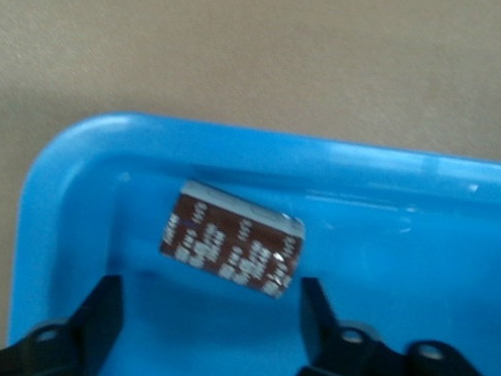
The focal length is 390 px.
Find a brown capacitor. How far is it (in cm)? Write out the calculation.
Position in the image: (232, 239)
Opposite edges: (170, 215), (296, 263)
Apparent size = √((296 − 170)² + (263 − 215)²) = 135 px
Physical size ≈ 4.5 cm
Distance from the camera = focal length × physical size ÷ apparent size = 390 × 4.5 ÷ 135 = 13.0 cm
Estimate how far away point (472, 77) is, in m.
0.155
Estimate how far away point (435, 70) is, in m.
0.154
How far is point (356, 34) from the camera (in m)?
0.153
